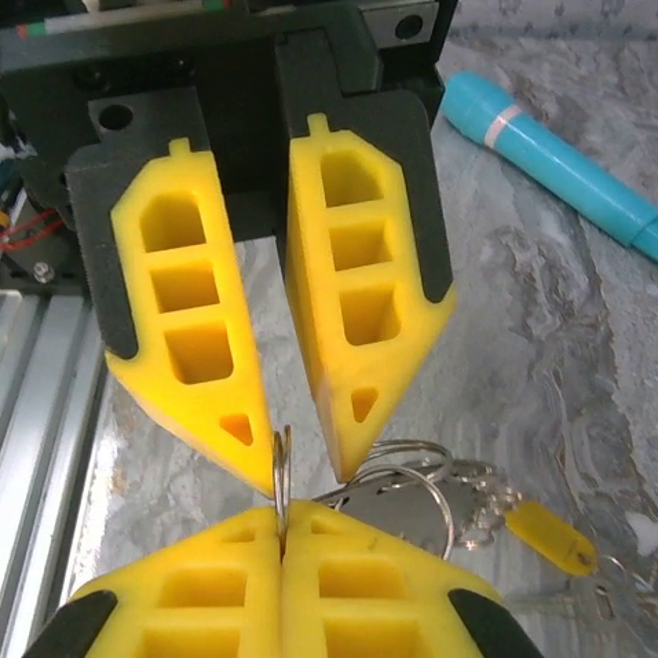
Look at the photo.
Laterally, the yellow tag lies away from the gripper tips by 13.1 centimeters to the right.
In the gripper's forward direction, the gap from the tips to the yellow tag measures 13.6 centimeters.
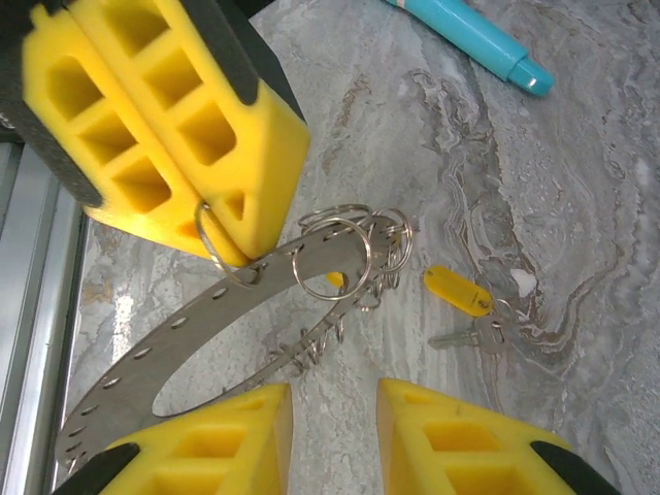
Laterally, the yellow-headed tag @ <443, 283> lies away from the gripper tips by 7.5 centimeters to the right.
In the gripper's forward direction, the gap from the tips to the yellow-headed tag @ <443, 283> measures 16.6 centimeters.
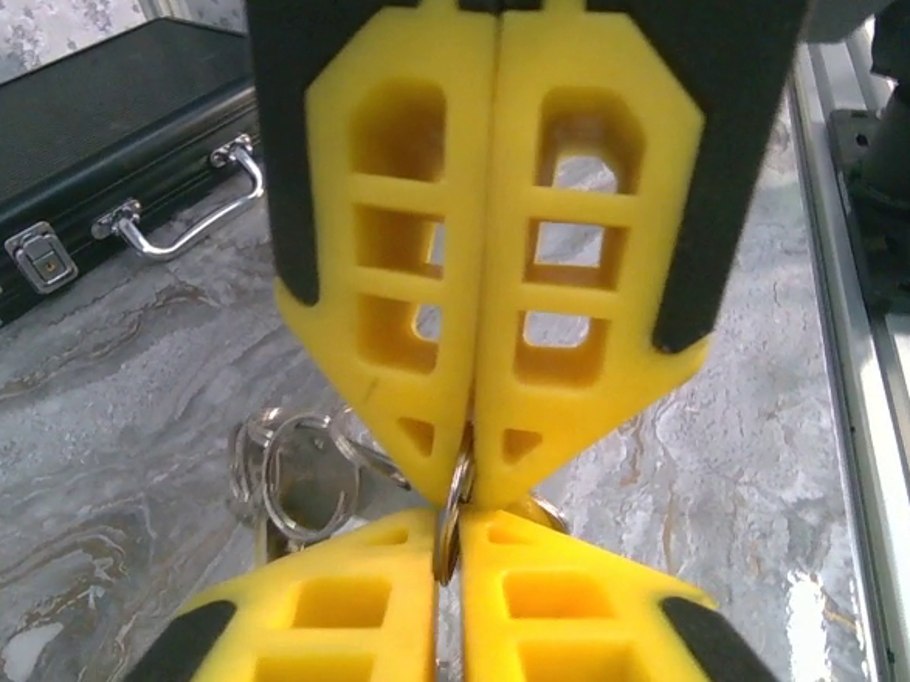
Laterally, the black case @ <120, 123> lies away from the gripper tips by 21.7 centimeters to the left.
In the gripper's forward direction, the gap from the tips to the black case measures 34.9 centimeters.
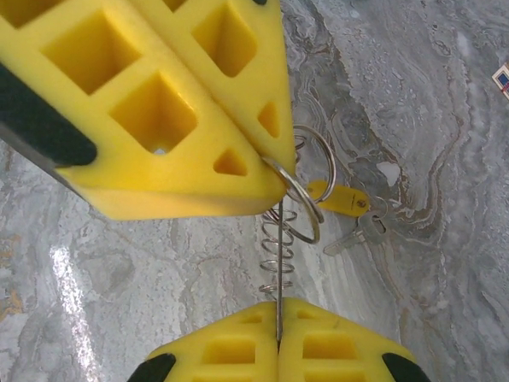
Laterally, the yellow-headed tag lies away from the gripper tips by 5.5 centimeters to the right.
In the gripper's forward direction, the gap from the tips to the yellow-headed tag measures 15.5 centimeters.
